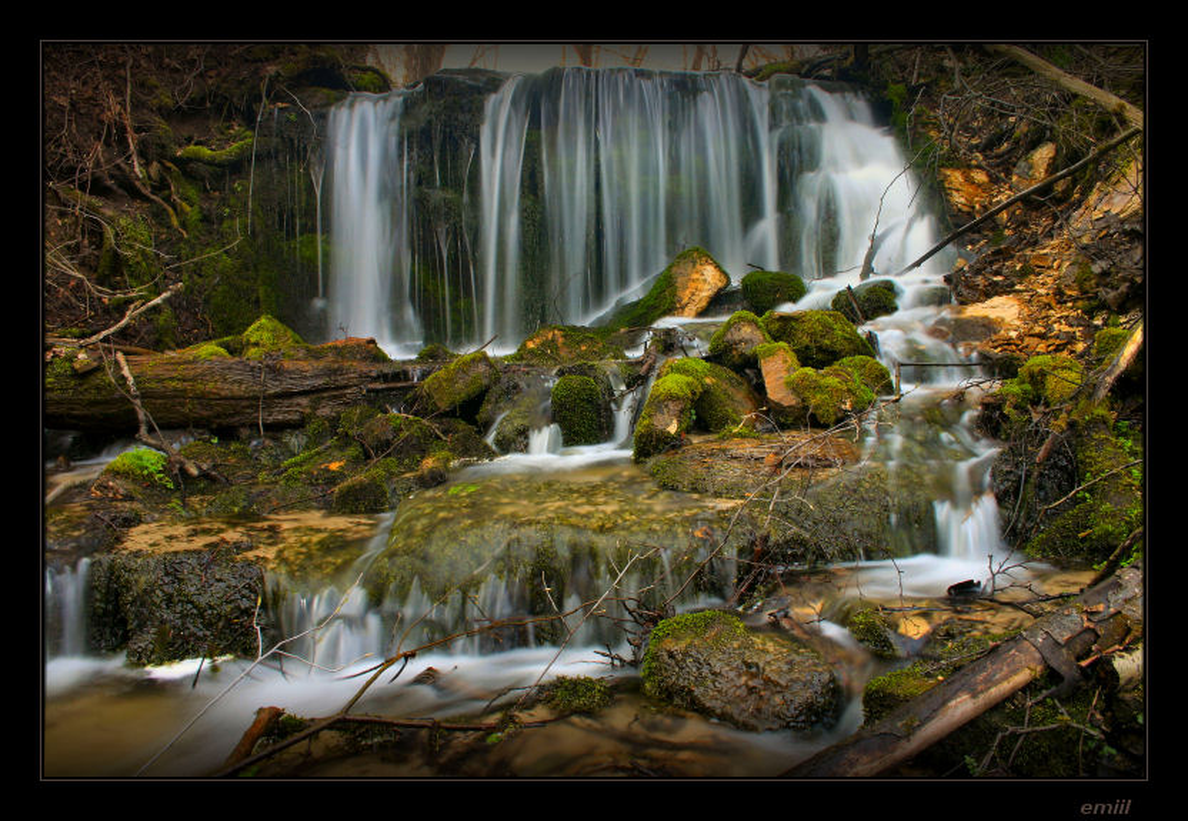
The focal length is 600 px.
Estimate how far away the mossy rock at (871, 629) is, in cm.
338.5
